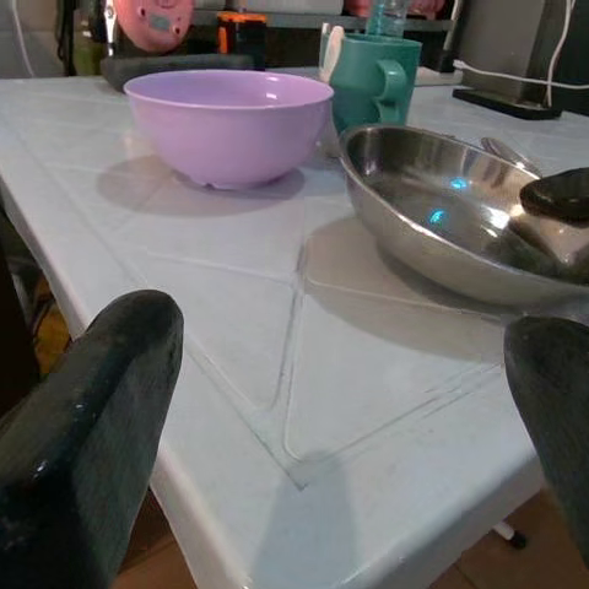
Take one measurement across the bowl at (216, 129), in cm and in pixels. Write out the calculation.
Physical size ~ 12.2 cm
Edge pixels: (140, 129), (322, 129)
Apparent size = 322 - 140 = 182 px
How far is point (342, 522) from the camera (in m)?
0.143
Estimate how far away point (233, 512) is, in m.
0.146
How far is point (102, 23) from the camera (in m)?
0.693
